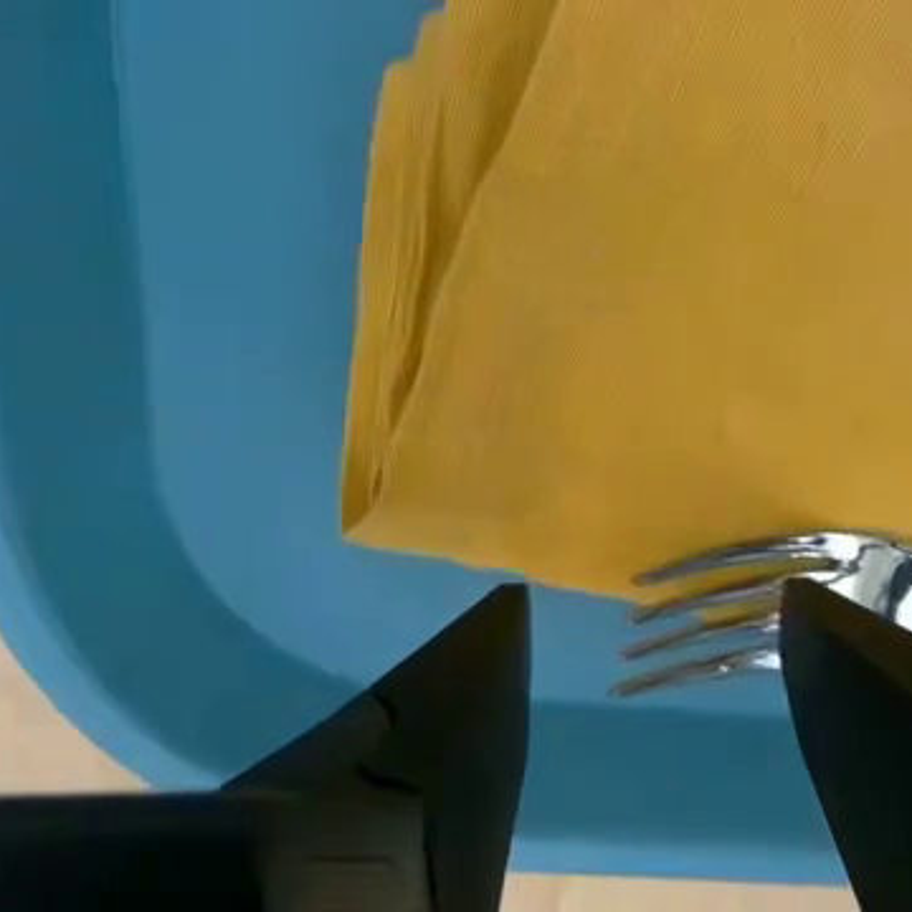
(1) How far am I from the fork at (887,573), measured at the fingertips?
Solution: 45 mm
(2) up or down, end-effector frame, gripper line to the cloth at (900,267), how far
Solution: up by 43 mm
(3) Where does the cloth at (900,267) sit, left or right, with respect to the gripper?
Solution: right
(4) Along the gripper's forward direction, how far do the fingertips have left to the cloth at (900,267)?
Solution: 15 mm
